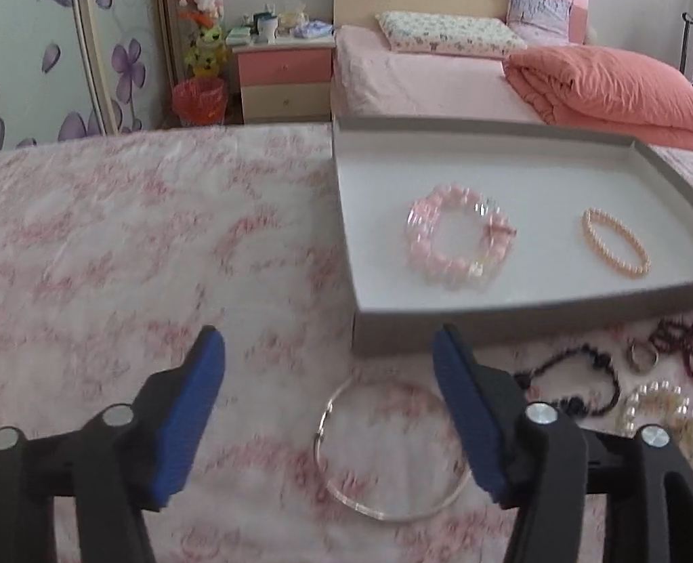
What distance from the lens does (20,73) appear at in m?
0.743

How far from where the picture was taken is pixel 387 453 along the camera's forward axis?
0.168 meters

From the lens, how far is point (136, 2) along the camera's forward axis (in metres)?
1.332

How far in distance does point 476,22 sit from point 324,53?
776mm

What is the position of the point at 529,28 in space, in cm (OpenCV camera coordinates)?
(95.6, -124.9, 168.4)

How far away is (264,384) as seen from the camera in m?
0.190

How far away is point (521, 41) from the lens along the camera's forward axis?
1.547 metres

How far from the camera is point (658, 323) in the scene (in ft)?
0.701

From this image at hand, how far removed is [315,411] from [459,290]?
0.353 feet

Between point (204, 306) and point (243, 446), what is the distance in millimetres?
86

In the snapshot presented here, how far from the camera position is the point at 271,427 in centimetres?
17.4

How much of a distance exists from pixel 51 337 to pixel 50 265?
2.63 inches

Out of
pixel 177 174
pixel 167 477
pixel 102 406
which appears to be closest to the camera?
pixel 167 477

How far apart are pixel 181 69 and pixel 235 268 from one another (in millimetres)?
2115

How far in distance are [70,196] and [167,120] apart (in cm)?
190.6

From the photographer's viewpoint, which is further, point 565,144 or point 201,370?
point 565,144

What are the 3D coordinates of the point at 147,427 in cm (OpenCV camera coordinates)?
(-3.9, 3.0, 7.2)

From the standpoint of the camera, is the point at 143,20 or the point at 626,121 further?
the point at 143,20

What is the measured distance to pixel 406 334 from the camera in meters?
0.190

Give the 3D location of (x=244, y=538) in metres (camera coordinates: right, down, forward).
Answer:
(-0.038, 0.103, 0.138)

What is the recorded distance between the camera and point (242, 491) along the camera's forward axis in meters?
0.152

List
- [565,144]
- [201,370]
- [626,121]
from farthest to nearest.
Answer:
[626,121], [565,144], [201,370]

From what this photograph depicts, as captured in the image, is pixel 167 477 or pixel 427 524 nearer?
pixel 167 477
